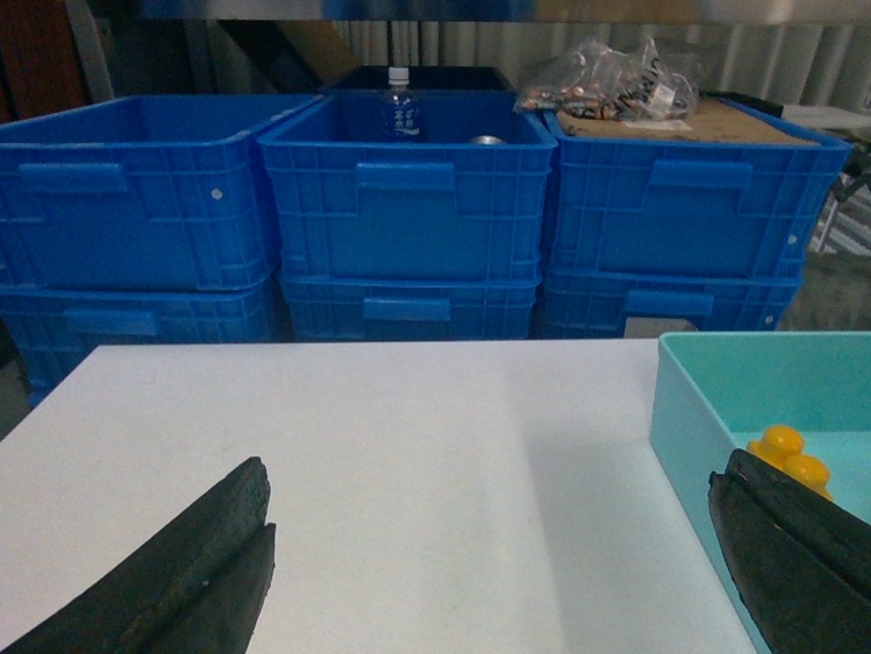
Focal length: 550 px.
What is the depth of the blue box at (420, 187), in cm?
59.3
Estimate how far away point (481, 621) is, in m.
0.34
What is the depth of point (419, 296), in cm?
65.2
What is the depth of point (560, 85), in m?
0.78
